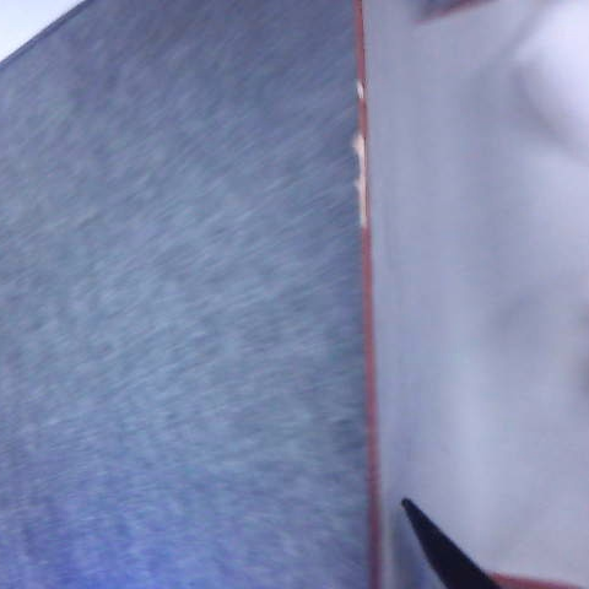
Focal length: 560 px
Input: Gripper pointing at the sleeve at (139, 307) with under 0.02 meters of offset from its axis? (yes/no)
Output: No.
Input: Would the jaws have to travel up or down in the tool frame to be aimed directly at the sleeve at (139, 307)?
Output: Down.
